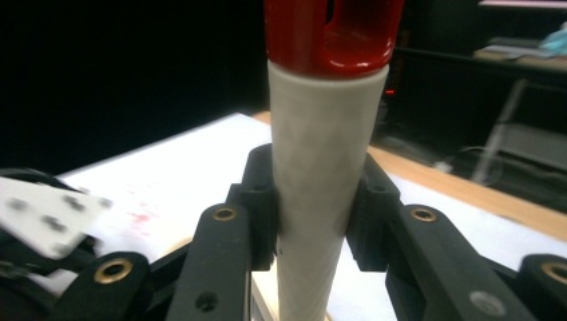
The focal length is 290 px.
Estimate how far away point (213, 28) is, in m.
1.310
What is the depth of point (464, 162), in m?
1.614
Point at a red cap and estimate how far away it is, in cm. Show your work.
Position in the image: (341, 48)
Endpoints: (266, 38), (395, 38)
Size in the image = 395 − 266 = 129 px
Actual size ≈ 2.5 cm
Distance from the camera = focal length × actual size / size in the image = 290 × 2.5 / 129 = 5.6 cm
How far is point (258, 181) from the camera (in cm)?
8.1
